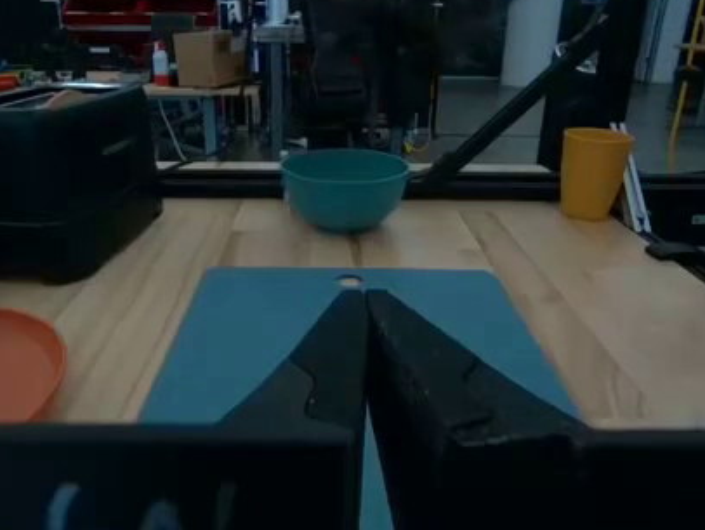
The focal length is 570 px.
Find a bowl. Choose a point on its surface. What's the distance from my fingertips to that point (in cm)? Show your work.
Where the fingertips would meet: at (373, 320), depth ≈ 11.0 cm
Bowl: at (342, 200), depth ≈ 62.6 cm
Forward = object depth - fingertip depth = 62.6 - 11.0 = 51.6 cm
Right of the fingertips ≈ 1.4 cm
Down from the fingertips ≈ -4.3 cm
Straight-line distance = √(forward² + right² + down²) = √(51.6² + 1.4² + (-4.3)²) = 51.8 cm
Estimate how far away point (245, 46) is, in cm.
292.4
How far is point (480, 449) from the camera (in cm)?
5.4
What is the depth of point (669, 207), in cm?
77.9
